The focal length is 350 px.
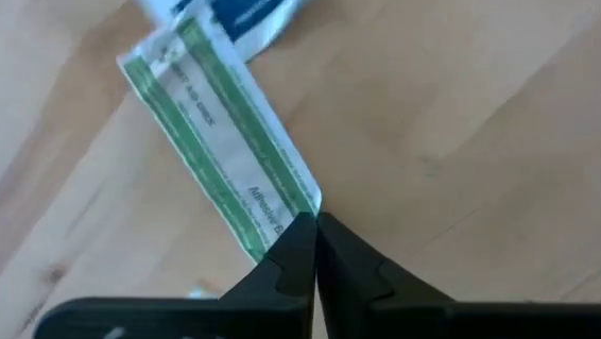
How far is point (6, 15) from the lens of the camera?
109 mm

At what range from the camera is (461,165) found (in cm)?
10.4

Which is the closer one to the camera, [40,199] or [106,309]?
[106,309]

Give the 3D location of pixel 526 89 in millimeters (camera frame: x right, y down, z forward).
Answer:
(63, -22, 98)

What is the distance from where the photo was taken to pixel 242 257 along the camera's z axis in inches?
4.58

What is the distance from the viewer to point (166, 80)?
0.108m

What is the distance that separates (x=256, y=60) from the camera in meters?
0.104

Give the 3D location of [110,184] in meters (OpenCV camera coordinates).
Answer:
(-0.066, 0.005, 0.116)

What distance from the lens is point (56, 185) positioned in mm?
119

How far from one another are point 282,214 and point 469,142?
2.38 inches

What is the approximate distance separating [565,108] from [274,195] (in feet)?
0.286

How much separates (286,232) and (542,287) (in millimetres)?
83

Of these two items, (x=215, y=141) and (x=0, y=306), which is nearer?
(x=215, y=141)

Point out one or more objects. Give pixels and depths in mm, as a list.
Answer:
- blue-printed white packet [249,4]: 101 mm
- green-striped strip [216,138]: 110 mm

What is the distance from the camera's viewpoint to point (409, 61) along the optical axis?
3.93 inches

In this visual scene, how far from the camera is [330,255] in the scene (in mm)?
84

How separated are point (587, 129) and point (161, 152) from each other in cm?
12.7

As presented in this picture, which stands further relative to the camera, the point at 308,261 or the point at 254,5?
the point at 254,5
